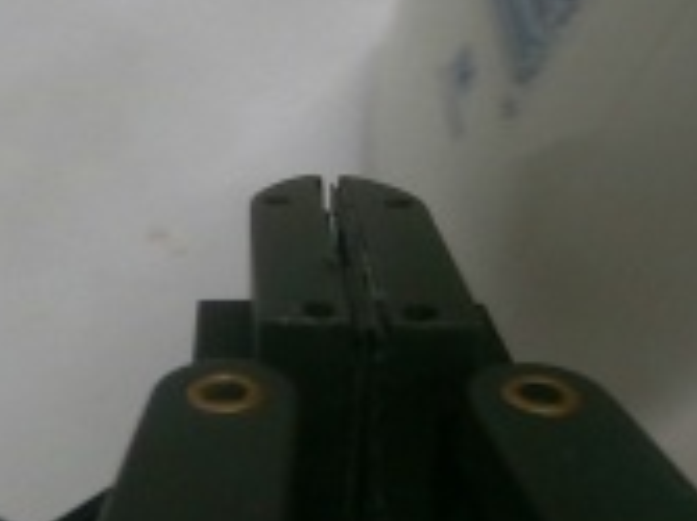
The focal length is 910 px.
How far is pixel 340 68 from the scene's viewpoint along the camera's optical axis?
0.152 metres

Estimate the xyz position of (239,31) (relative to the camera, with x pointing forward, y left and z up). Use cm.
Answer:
(15.2, 1.9, 3.9)

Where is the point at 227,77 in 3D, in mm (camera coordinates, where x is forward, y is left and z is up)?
(147, 20, 30)

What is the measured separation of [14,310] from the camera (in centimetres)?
12.2

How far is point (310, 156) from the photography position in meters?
0.142

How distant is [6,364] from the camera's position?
11.8cm

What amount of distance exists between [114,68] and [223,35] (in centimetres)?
1.9

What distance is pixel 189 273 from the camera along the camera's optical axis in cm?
12.9

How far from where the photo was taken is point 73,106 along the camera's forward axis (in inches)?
5.49

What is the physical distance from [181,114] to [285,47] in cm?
2.2

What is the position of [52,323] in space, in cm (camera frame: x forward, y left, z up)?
(12.2, 4.1, -0.9)

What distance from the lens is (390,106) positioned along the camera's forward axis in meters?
0.141

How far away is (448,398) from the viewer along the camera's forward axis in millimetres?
81

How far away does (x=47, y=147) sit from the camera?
0.444 feet
